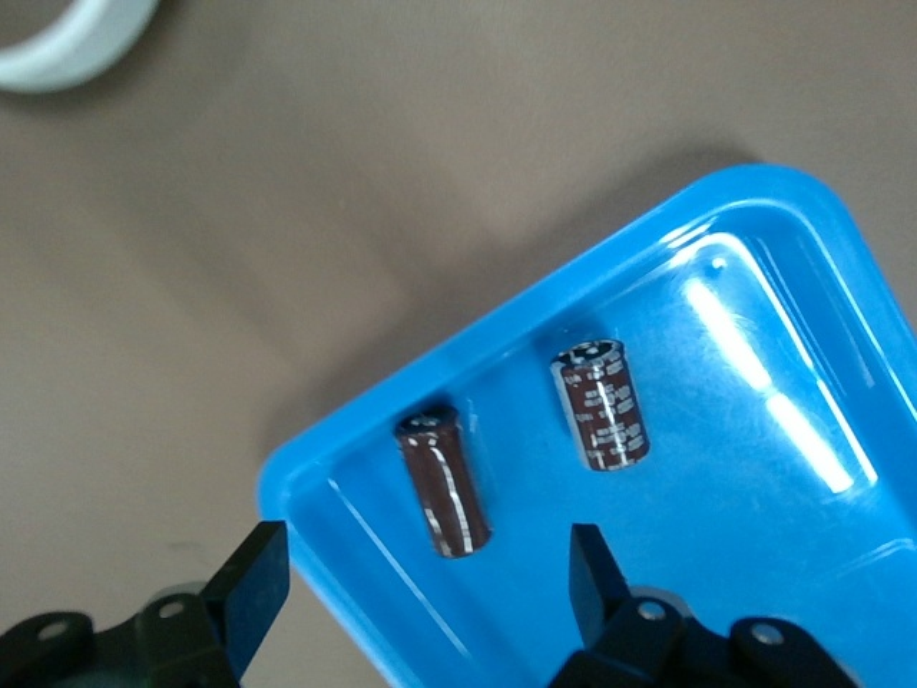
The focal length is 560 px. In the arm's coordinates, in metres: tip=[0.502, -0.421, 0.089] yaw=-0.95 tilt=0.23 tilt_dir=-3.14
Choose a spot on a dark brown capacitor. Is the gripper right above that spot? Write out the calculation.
Dark brown capacitor: pixel (427, 437)
Spot straight below the gripper: (461, 450)
Offset right in the picture ≈ -0.013 m
Offset up in the picture ≈ 0.007 m
Picture right, in the arm's axes = (cos(yaw), sin(yaw)) = (cos(-0.95), sin(-0.95)) = (0.582, -0.813)
Picture up, in the arm's axes = (-sin(yaw), cos(yaw)) = (0.813, 0.582)
Move = offset right · picture right + offset up · picture up = -0.013 · (0.582, -0.813) + 0.007 · (0.813, 0.582) = (-0.002, 0.015) m
Goal = tip + move = (0.502, -0.421) + (-0.002, 0.015) = (0.500, -0.406) m
Length of the move = √((-0.002)² + 0.015²) = 0.015 m
Lined up (within 0.02 m)? 0.015 < 0.02, so yes
